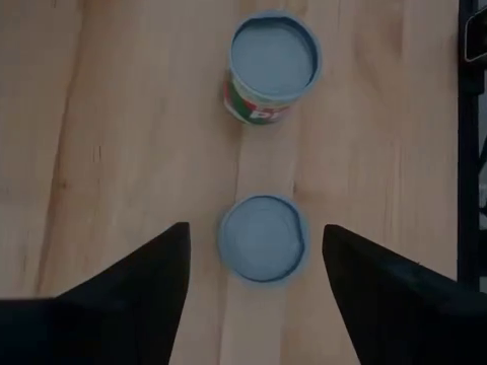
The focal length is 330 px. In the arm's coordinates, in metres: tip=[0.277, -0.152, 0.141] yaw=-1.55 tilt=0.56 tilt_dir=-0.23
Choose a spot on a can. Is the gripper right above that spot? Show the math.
Can: at (275, 50)
Going straight down, the gripper lands at: (222, 246)
Offset right in the image ~ 0.032 m
Offset up in the image ~ 0.132 m
Image right, in the arm's axes = (cos(yaw), sin(yaw)) = (cos(-1.55), sin(-1.55)) = (0.021, -1.000)
Image up, in the arm's axes = (-sin(yaw), cos(yaw)) = (1.000, 0.021)
Move = offset right * image right + offset up * image up = 0.032 * (0.021, -1.000) + 0.132 * (1.000, 0.021) = (0.133, -0.029) m
Target = tip + move = (0.277, -0.152) + (0.133, -0.029) = (0.410, -0.181) m
Distance to move = sqrt(0.133**2 + (-0.029)**2) = 0.136 m
Lined up (within 0.02 m)? 0.136 >= 0.02, so no
